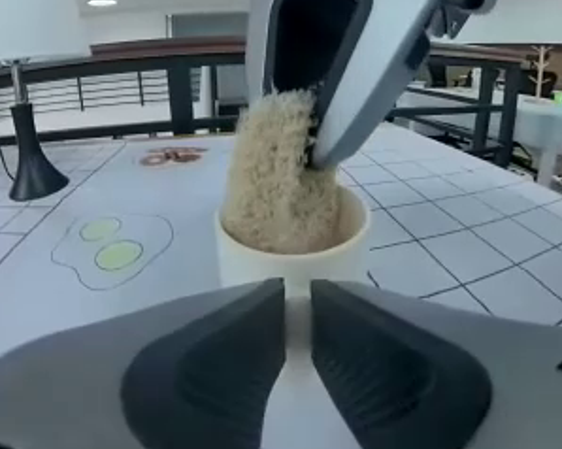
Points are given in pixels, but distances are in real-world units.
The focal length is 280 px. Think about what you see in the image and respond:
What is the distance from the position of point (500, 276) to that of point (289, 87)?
9.49 inches

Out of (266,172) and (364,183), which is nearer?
(266,172)

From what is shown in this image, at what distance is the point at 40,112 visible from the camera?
492.3cm

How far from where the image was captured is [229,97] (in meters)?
5.733

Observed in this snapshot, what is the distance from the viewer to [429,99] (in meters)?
1.496

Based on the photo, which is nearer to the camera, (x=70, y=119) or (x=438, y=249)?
(x=438, y=249)

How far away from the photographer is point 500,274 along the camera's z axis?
0.223 metres

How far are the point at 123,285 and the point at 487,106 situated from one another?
1.317 metres

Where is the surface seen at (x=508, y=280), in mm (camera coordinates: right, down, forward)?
(195, 60, 216)

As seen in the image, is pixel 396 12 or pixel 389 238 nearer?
pixel 396 12

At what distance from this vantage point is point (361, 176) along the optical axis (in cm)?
42.8

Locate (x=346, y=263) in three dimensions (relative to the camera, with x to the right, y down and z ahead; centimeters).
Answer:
(3.1, 1.9, 13.9)

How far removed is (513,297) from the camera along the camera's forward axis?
0.200 metres

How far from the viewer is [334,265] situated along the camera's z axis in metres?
0.136

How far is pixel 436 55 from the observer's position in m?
0.770

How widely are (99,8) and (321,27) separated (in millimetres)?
6663

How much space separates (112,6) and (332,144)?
6.598 m

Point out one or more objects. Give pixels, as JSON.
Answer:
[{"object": "small cream ceramic cup", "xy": [291, 251]}]
